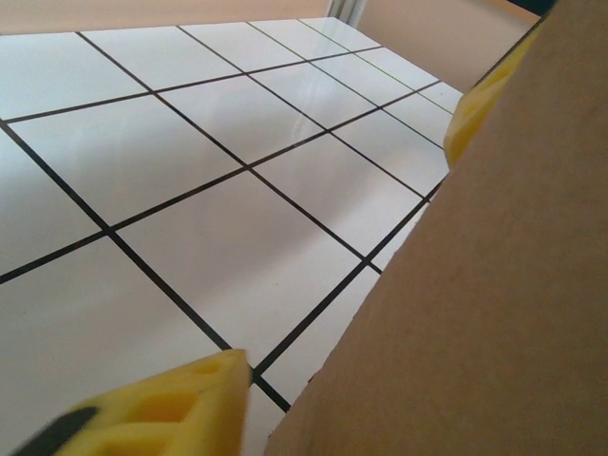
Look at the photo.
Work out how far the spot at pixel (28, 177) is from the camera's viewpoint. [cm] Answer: 19.1 cm
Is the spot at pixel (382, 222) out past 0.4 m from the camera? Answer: no
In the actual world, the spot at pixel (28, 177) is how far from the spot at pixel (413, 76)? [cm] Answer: 45.6 cm
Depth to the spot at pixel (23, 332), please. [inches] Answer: 5.6 in
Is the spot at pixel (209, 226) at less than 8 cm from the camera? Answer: no
